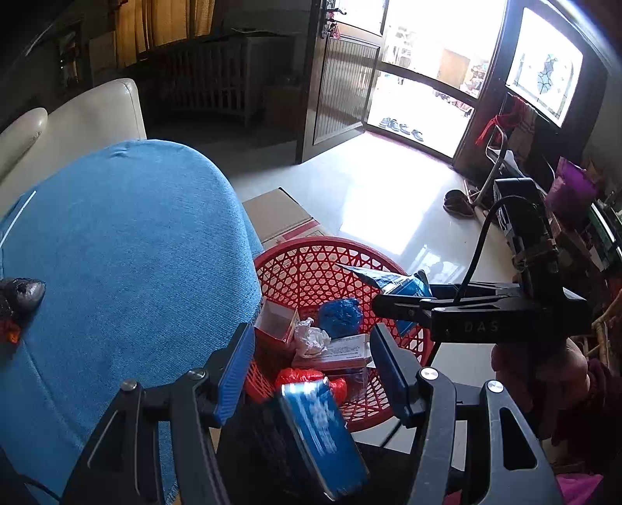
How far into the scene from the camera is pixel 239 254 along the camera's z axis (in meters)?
0.228

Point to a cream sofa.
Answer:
[78,117]

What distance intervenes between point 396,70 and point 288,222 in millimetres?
2003

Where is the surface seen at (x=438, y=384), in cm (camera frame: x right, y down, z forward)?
(4.4, 4.0, 6.6)

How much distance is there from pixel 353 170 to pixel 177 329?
152.9 cm

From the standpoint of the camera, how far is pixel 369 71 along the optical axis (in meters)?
1.332

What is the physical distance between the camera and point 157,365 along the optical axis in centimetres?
15.4

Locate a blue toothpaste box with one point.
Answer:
(323,439)

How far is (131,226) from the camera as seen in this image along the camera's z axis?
0.779ft

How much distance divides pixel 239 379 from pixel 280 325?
20.5 centimetres

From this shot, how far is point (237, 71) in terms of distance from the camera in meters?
1.237

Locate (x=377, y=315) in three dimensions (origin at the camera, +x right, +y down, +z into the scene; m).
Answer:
(0.052, 0.038, 0.180)

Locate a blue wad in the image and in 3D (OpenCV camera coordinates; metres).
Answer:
[340,317], at (0.042, 0.071, 0.328)

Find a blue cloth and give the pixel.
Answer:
(128, 272)

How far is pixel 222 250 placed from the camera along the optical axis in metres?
0.230

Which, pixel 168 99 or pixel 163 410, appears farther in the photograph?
pixel 168 99

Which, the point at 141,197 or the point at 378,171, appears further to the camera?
the point at 378,171

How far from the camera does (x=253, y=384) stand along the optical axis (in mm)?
200

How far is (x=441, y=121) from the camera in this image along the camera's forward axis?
182.3 cm

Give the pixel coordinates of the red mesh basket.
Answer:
[311, 249]

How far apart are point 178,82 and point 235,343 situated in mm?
2439
